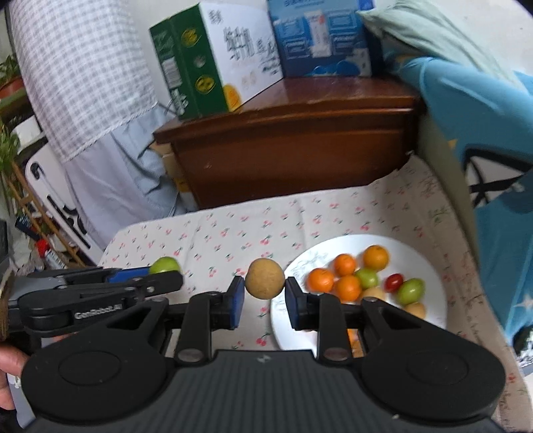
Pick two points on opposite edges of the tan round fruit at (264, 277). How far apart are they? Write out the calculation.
Actual size ≈ 2.4 cm
Edges: (259, 298), (270, 259)
Size in the image = √((270 - 259)² + (298 - 259)²) = 41 px
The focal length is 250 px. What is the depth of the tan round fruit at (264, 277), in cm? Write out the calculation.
Distance from the camera = focal length × actual size / size in the image = 250 × 2.4 / 41 = 14.6 cm
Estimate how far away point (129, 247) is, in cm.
45.0
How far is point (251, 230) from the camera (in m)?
0.40
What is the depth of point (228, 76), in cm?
35.7
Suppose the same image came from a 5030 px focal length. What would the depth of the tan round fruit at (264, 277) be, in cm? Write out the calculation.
Distance from the camera = focal length × actual size / size in the image = 5030 × 2.4 / 41 = 294.4 cm
